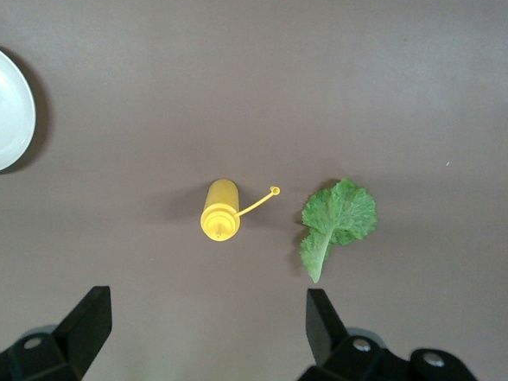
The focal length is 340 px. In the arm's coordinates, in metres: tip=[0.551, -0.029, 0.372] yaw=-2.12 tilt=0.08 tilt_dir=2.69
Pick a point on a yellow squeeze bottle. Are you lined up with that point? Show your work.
Yellow squeeze bottle: pixel (220, 214)
Where the gripper would land: (222, 167)
Gap right in the picture ≈ 0.000 m
Gap up in the picture ≈ -0.032 m
Picture right, in the arm's axes = (cos(yaw), sin(yaw)) = (cos(-2.12), sin(-2.12)) = (-0.522, -0.853)
Picture up, in the arm's axes = (-sin(yaw), cos(yaw)) = (0.853, -0.522)
Move = gap right * picture right + gap up * picture up = 0.000 * (-0.522, -0.853) + (-0.032) * (0.853, -0.522) = (-0.027, 0.017) m
Target = tip + move = (0.551, -0.029) + (-0.027, 0.017) = (0.524, -0.012) m
Length of the move = sqrt((-0.027)^2 + 0.017^2) = 0.032 m
Lined up (within 0.02 m)? 0.032 >= 0.02, so no
